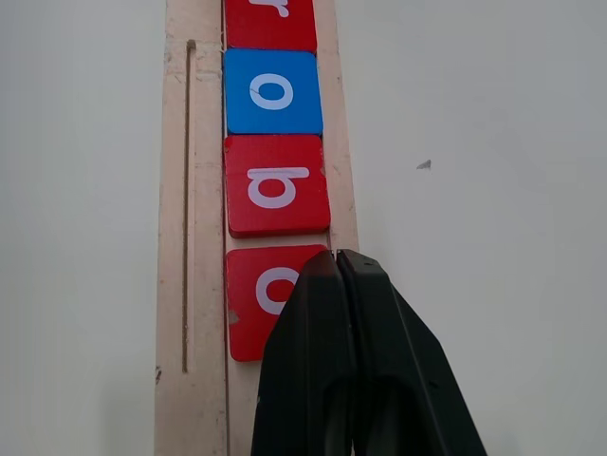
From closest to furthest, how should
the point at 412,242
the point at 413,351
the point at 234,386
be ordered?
the point at 413,351 → the point at 234,386 → the point at 412,242

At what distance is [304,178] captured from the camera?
113mm

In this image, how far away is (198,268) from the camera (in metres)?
0.101

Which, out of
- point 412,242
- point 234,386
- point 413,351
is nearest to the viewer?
point 413,351

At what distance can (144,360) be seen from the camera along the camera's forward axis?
0.361 ft

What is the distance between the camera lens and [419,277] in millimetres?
128

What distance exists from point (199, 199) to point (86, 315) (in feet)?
0.159

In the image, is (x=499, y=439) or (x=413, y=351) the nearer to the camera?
(x=413, y=351)

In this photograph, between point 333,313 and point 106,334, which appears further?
point 106,334

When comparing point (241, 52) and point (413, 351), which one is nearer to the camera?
point (413, 351)

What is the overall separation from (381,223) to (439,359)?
7.1 centimetres

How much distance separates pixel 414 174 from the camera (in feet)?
0.445

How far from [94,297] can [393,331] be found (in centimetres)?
9.0

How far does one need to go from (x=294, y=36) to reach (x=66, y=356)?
0.120 metres

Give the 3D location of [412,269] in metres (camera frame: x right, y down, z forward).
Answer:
(0.039, 0.014, 0.128)

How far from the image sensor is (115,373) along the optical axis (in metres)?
0.108

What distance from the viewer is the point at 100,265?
0.374 feet

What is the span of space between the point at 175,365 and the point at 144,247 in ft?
0.131

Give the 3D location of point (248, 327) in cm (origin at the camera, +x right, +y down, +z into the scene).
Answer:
(-1.3, 2.5, 9.6)

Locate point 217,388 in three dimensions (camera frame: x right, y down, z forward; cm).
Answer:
(-2.0, 4.0, 9.4)

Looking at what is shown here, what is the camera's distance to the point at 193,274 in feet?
0.329

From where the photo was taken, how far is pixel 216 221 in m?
0.105
